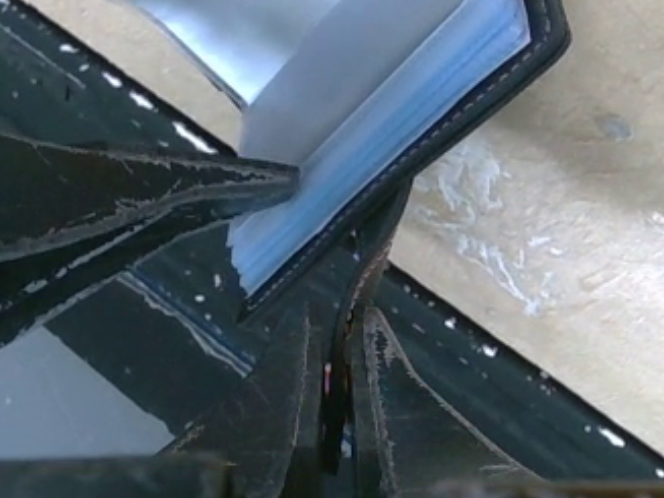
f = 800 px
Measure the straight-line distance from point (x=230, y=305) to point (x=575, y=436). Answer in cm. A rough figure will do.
12 cm

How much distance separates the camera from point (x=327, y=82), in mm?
193 mm

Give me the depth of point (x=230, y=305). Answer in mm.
276 mm

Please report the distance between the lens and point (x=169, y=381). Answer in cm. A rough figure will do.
30 cm

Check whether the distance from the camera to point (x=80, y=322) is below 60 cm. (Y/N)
Y

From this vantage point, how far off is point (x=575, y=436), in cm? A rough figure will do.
23 cm

